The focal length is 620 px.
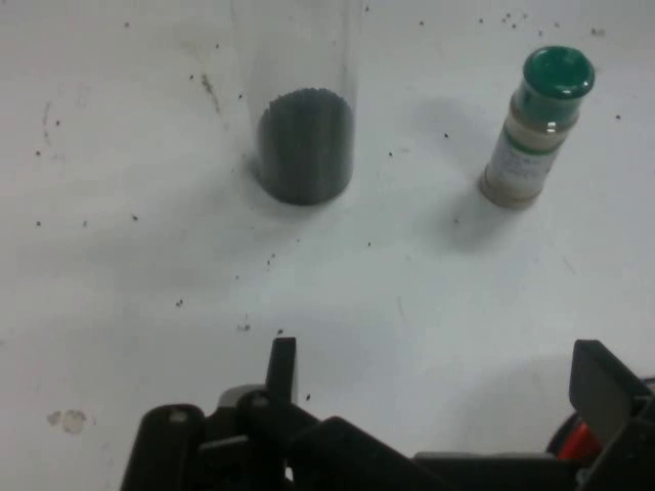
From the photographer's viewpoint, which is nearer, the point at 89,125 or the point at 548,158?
the point at 548,158

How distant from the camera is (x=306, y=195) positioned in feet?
1.30

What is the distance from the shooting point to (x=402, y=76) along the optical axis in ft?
1.52

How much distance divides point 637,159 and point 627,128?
0.088 feet

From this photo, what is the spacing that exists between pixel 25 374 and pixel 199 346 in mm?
97

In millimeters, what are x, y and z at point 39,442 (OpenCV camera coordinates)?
(-153, 105, 331)

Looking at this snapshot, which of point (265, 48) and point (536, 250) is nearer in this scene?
point (265, 48)

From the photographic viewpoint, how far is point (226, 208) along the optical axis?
0.41 metres

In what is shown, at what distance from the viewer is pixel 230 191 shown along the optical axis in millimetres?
413

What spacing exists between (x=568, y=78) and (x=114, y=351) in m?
0.29

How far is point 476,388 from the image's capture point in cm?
34.6

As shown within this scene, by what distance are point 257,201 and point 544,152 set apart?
18.0 centimetres

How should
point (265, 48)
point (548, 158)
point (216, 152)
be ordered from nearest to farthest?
point (265, 48) → point (548, 158) → point (216, 152)

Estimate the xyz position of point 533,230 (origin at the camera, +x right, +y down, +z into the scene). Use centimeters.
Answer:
(13.1, -1.0, 39.6)

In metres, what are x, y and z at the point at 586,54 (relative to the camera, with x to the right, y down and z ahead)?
(0.197, -0.145, 0.474)

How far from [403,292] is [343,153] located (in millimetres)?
92

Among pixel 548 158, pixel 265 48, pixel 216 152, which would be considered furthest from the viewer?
pixel 216 152

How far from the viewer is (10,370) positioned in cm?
35.1

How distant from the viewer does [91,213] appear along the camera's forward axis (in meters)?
0.40

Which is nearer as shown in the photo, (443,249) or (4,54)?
(443,249)

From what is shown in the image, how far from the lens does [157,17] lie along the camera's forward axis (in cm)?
49.6

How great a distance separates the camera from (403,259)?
38.7 cm

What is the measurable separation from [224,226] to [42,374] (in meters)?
0.14
